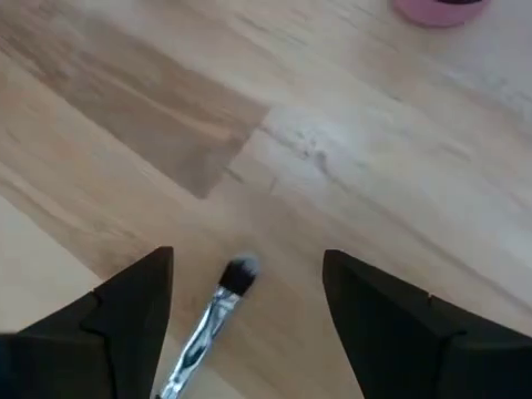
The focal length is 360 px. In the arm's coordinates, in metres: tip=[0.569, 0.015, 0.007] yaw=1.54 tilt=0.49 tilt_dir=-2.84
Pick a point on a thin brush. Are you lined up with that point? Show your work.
Thin brush: pixel (215, 316)
Spot straight below the gripper: (255, 259)
Error right in the image ≈ -0.013 m
Error up in the image ≈ -0.019 m
Image right, in the arm's axes = (cos(yaw), sin(yaw)) = (cos(1.54), sin(1.54)) = (0.031, 1.000)
Image up, in the arm's axes = (-sin(yaw), cos(yaw)) = (-1.000, 0.031)
Move = error right · image right + error up · image up = -0.013 · (0.031, 1.000) + (-0.019) · (-1.000, 0.031) = (0.019, -0.014) m
Goal = tip + move = (0.569, 0.015) + (0.019, -0.014) = (0.588, 0.001) m
Length of the move = √(0.019² + (-0.014)²) = 0.024 m
Lined up (within 0.02 m)? 0.024 ≥ 0.02, so no
